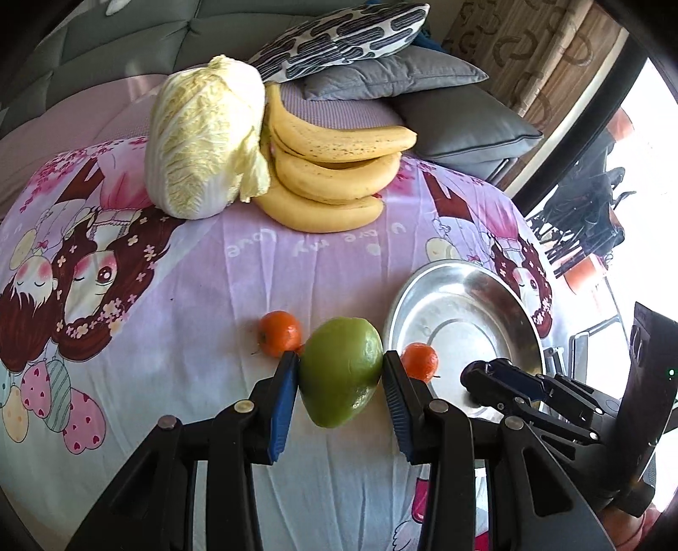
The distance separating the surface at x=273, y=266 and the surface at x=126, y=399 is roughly 18.9 centimetres.
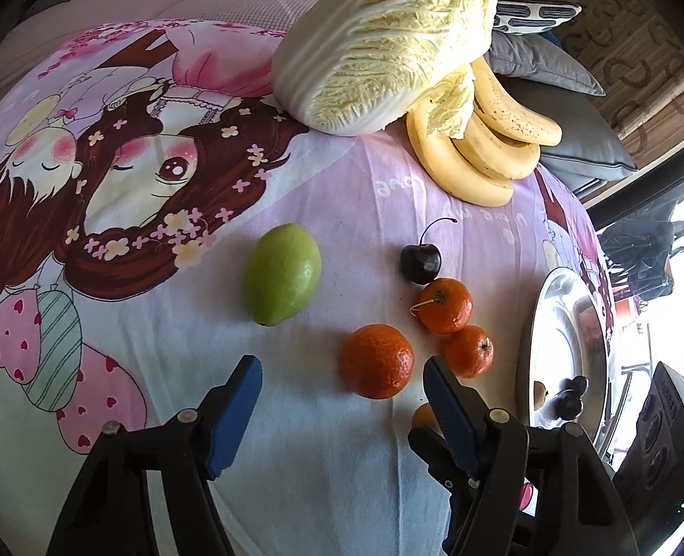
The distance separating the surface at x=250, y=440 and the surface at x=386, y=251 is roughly 14.3 centimetres.
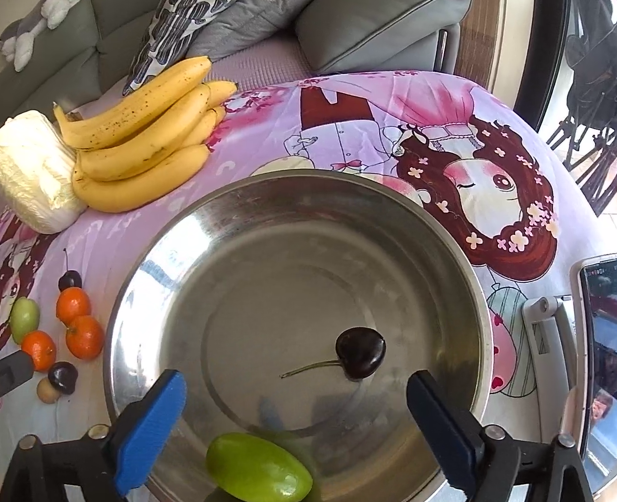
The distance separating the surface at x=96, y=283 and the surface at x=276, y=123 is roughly 25.1 centimetres.
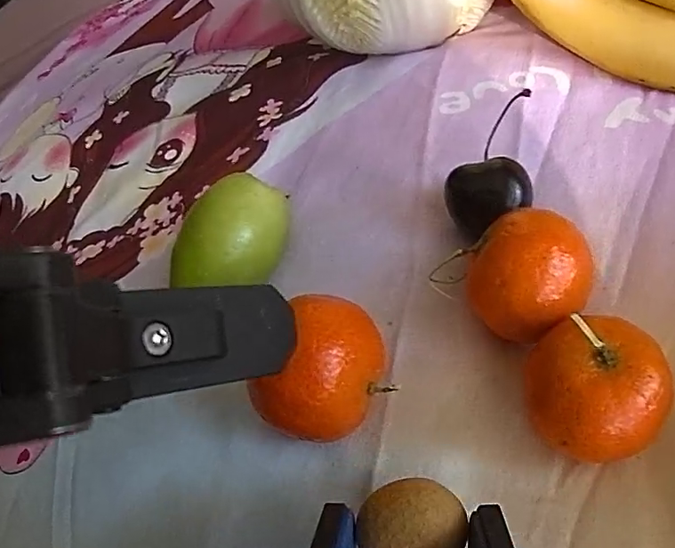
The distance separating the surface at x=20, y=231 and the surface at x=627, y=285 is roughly 32.8 centimetres.
